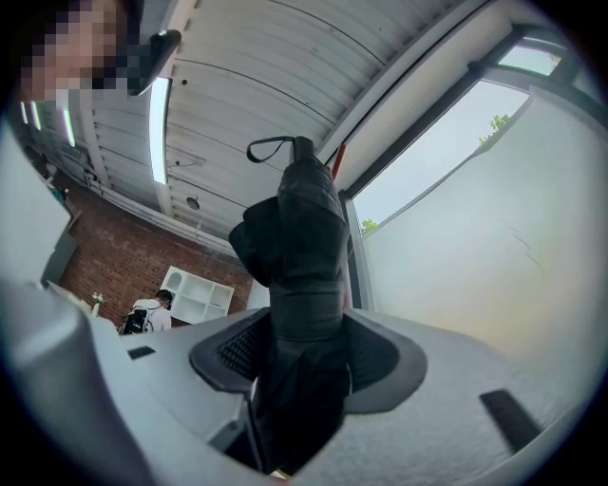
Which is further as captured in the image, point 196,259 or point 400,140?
point 196,259

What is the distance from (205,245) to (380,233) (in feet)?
8.54

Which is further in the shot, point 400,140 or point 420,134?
point 400,140

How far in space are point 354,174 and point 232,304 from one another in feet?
8.15

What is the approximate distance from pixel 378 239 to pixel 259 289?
5.041 ft

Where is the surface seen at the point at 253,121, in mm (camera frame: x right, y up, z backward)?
(-497, 1130, -1101)

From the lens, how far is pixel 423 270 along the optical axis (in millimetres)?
579

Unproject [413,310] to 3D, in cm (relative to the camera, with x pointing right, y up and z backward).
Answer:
(52.5, -35.0, -54.9)

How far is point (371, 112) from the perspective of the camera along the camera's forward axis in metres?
0.81

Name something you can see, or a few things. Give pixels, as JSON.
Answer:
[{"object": "umbrella", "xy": [298, 247]}, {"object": "person", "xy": [149, 314]}]

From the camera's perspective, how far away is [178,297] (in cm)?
147.3

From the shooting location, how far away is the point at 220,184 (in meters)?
1.68

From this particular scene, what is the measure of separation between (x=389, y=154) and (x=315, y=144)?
27.63 inches

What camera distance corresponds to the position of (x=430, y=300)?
49.7 cm

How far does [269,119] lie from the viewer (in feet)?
3.59

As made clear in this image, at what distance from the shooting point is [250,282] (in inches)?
95.85

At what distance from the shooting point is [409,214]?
2.408 feet

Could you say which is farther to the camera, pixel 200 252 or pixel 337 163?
pixel 200 252
